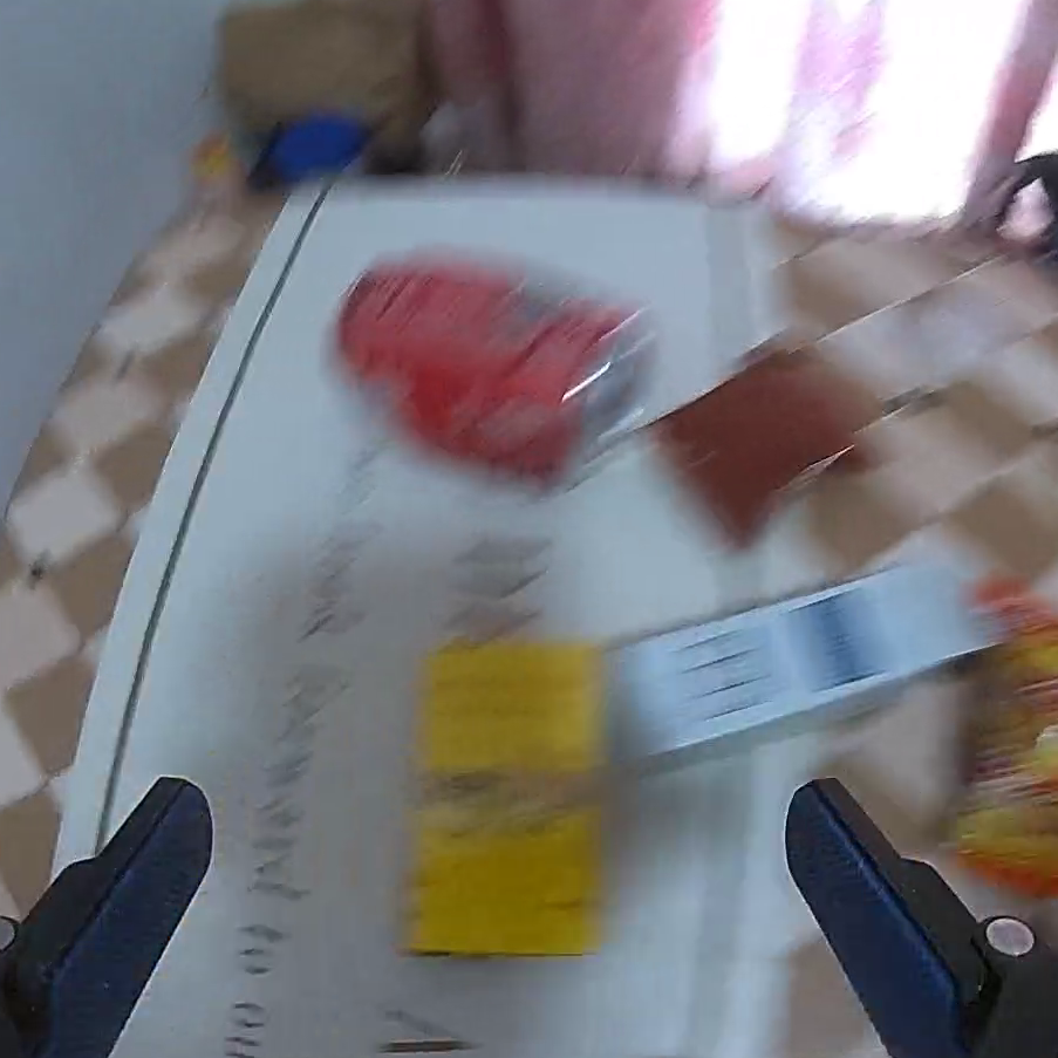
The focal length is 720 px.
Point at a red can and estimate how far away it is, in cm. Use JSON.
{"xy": [511, 375], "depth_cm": 21.3}
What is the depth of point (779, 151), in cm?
77.9
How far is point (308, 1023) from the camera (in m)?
0.188
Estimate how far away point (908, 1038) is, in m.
0.062
